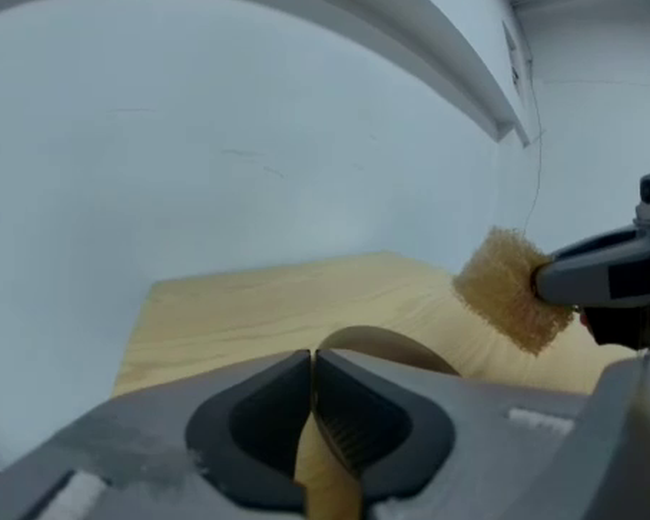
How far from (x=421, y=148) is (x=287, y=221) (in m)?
0.540

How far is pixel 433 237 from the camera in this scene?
0.823 m

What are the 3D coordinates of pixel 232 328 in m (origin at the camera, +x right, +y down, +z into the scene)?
(-0.112, 0.087, 0.248)

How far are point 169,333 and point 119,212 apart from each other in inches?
9.22

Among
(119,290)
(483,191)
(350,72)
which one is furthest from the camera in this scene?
(483,191)

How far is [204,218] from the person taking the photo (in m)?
0.359

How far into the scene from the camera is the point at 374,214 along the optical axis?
23.83 inches

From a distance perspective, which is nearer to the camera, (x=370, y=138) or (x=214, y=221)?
(x=214, y=221)

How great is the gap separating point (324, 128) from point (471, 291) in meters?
0.455

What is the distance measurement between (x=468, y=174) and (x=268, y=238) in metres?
0.991

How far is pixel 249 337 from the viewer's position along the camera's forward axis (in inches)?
9.35

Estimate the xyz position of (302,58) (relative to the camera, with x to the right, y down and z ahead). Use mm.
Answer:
(-39, -436, 352)

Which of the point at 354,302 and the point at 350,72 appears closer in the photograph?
the point at 354,302

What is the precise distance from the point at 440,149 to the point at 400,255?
478mm

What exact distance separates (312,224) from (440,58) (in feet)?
2.624

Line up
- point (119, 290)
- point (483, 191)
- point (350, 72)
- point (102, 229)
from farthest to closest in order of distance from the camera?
point (483, 191) > point (350, 72) > point (119, 290) > point (102, 229)

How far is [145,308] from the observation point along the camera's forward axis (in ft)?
0.844

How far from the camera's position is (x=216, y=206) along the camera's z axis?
36.7cm

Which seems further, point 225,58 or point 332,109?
point 332,109

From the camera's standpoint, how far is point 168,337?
0.709 feet

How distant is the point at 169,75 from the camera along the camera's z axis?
0.235m

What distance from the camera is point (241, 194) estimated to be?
1.265 feet

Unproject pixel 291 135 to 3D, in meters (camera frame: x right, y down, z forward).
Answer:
(-0.067, -0.260, 0.402)
